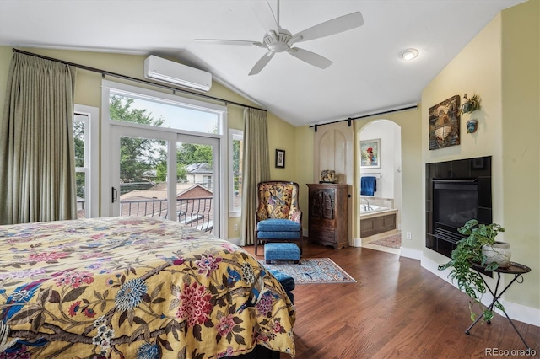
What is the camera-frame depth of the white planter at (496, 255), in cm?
180.5
